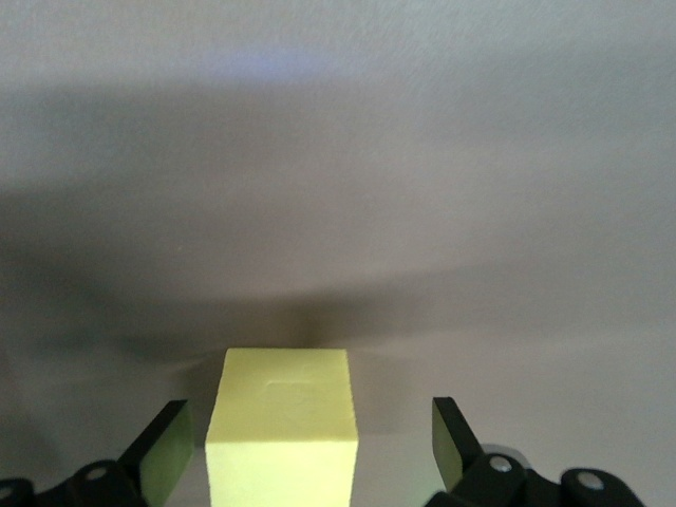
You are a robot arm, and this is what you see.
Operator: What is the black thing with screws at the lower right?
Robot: A gripper finger
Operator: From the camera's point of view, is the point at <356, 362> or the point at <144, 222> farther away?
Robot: I think the point at <356, 362>.
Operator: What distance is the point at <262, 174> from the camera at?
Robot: Depth: 17 cm.
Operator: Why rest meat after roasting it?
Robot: Resting lets the juices redistribute, so less is lost when the meat is cut.
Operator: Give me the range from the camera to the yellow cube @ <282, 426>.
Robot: It's about 17 cm away.
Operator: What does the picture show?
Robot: A yellow block sits between the two black fingers of an open gripper, on a plain greyish surface with soft shadows.
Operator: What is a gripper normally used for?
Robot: It is used to grasp and hold objects.
